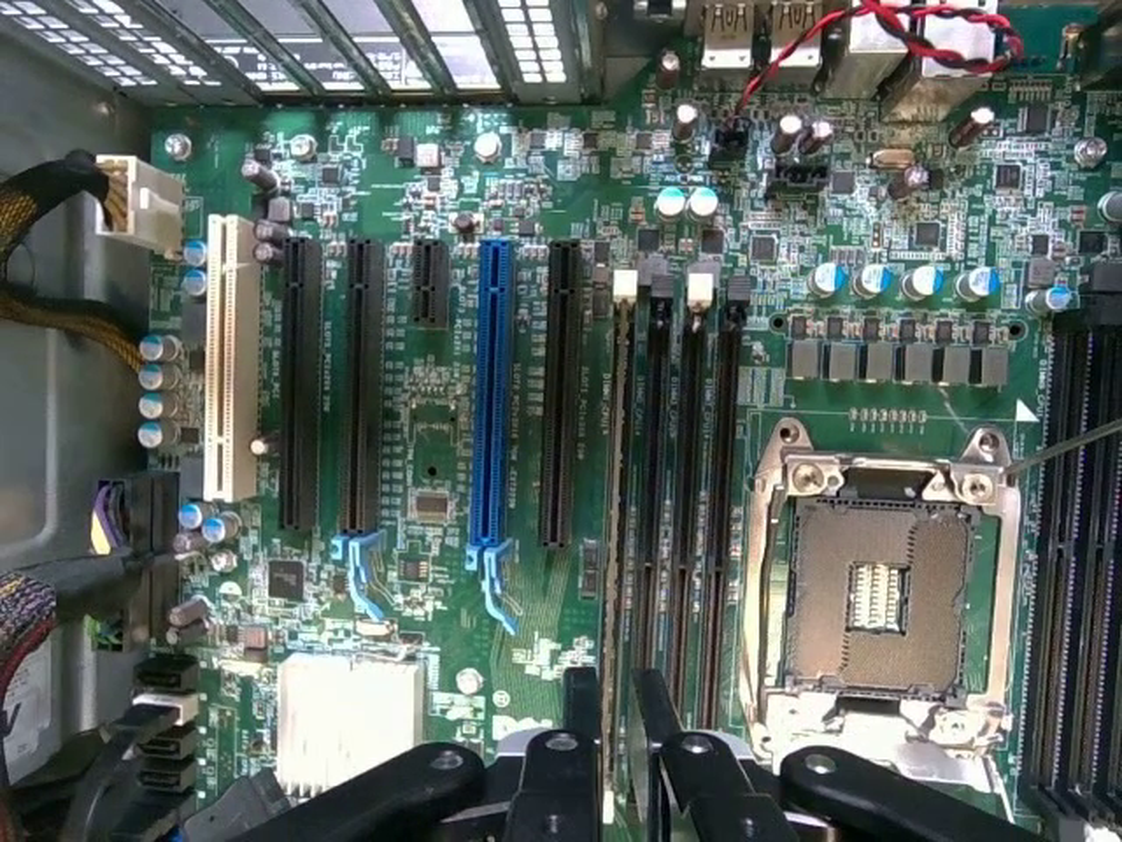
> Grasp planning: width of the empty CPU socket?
Roughly 0.049 m
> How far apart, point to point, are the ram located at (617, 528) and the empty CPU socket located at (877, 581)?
Roughly 0.078 m
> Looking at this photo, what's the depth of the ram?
Roughly 0.210 m
